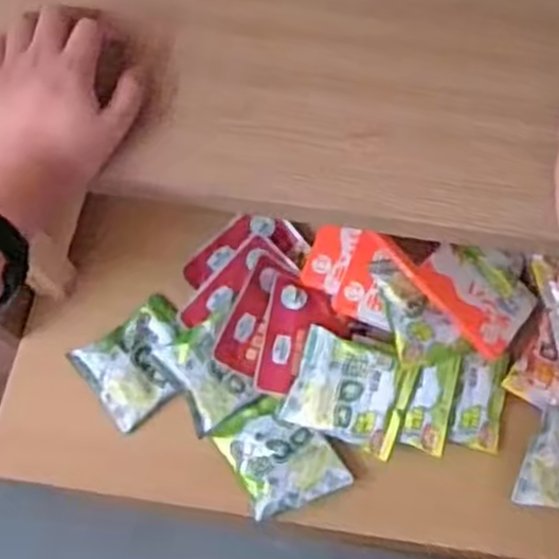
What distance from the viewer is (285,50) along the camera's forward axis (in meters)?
0.635

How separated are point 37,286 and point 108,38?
38.5 centimetres

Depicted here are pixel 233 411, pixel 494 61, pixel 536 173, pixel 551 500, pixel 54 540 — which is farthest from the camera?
pixel 54 540

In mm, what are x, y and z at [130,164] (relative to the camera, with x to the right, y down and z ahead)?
(-106, -83, 582)

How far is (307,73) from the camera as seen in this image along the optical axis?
24.34 inches

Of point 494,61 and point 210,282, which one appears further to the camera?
point 210,282

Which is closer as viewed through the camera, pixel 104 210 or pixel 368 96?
pixel 368 96

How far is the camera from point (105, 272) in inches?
36.51

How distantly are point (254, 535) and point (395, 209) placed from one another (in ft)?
3.191

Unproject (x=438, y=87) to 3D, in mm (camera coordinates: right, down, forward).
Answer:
(122, -148, 599)

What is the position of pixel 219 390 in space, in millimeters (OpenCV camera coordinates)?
(-62, 115, 853)

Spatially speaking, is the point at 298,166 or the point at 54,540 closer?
the point at 298,166

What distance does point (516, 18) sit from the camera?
633mm

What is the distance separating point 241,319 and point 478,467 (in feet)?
0.964

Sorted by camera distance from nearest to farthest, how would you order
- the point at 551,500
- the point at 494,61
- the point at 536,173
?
the point at 536,173, the point at 494,61, the point at 551,500

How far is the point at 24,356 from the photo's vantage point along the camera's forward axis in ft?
2.945

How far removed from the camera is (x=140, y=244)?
0.931m

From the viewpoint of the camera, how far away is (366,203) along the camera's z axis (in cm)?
58.9

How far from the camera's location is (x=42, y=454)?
91.9 cm

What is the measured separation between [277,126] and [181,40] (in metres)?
0.106

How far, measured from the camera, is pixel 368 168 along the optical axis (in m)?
0.592

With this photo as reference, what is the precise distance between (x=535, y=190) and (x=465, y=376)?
0.328m

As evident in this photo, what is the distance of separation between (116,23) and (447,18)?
268 mm
